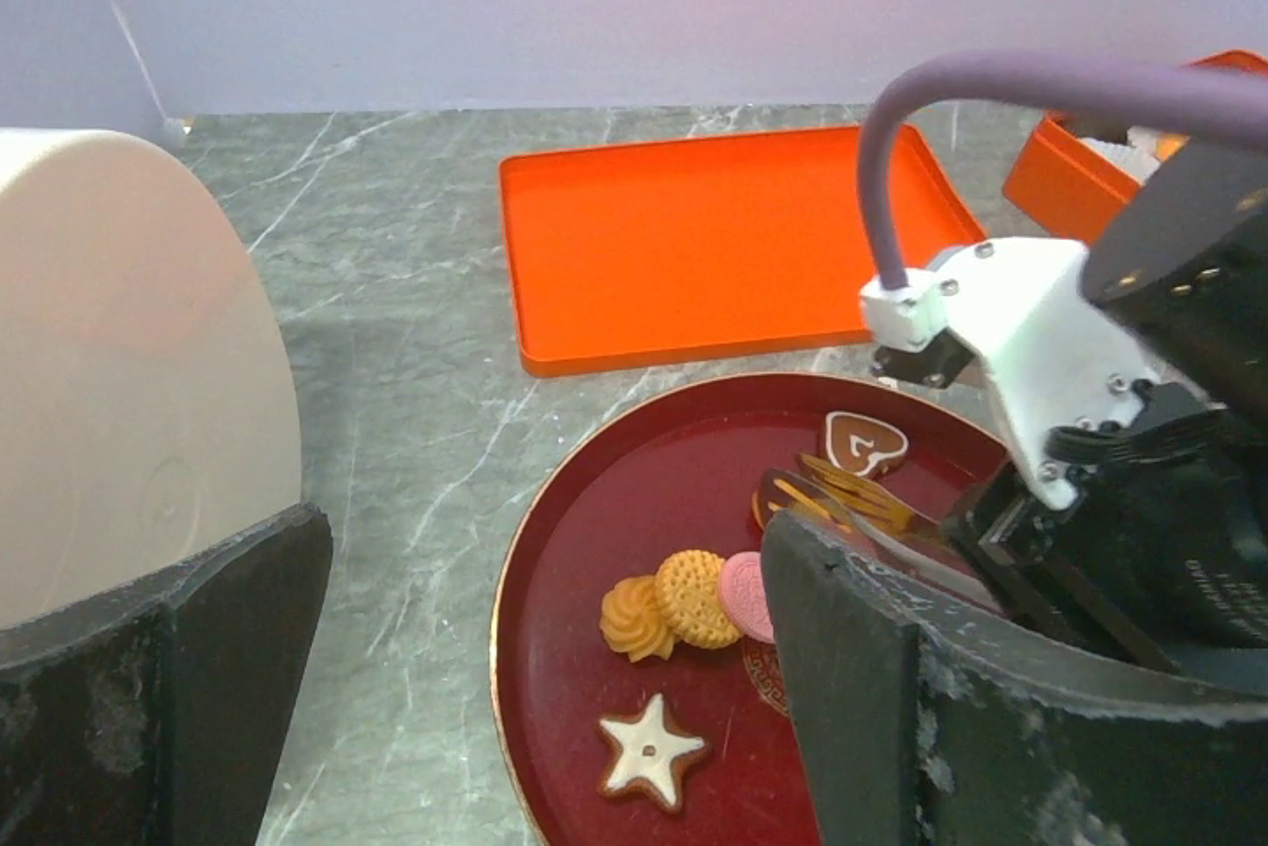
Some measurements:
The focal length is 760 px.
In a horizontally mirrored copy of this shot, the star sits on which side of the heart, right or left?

Right

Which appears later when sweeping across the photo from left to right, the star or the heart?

The heart

